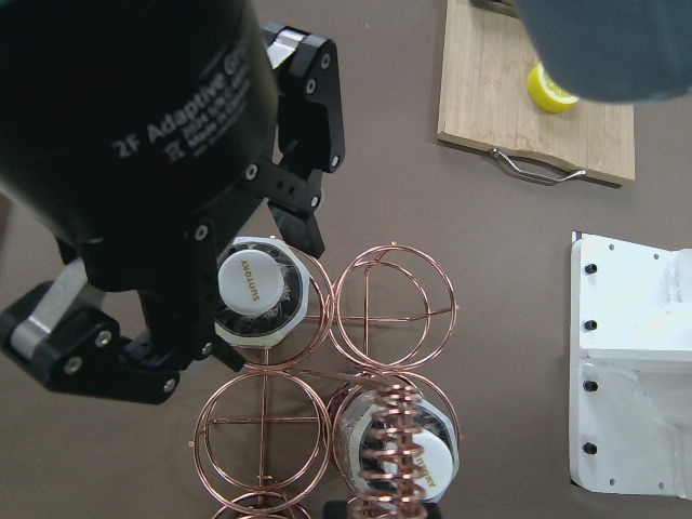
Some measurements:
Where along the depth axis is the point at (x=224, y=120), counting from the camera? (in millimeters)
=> 128 mm
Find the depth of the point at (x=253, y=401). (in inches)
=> 17.0 in
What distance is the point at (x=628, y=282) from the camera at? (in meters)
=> 0.544 m
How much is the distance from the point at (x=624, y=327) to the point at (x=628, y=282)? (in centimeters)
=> 5.0 cm
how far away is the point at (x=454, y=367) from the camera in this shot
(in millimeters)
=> 485 mm
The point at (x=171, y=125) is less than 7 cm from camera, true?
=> no
